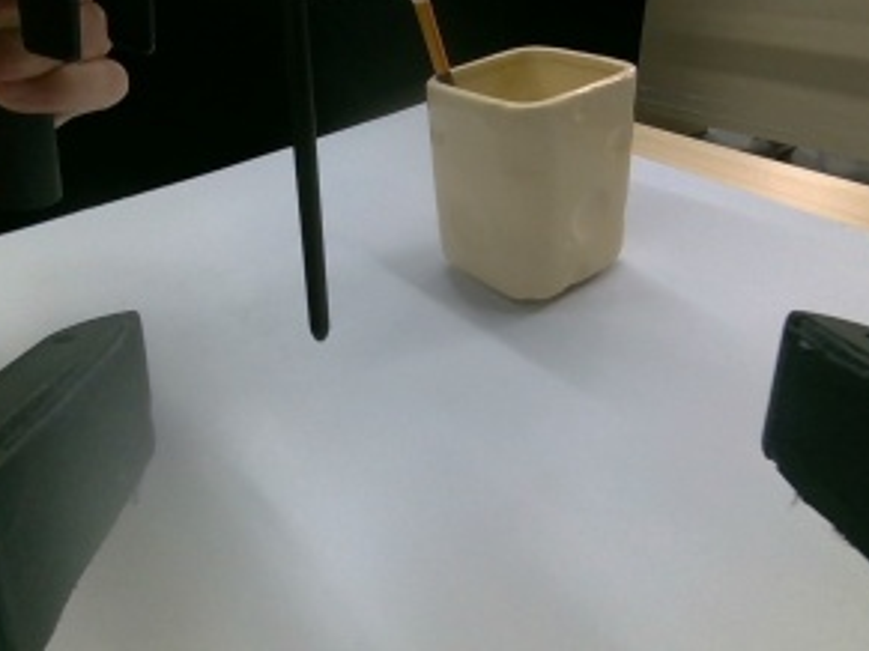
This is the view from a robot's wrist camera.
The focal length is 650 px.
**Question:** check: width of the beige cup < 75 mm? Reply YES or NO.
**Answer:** NO

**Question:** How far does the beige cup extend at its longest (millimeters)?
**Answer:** 138

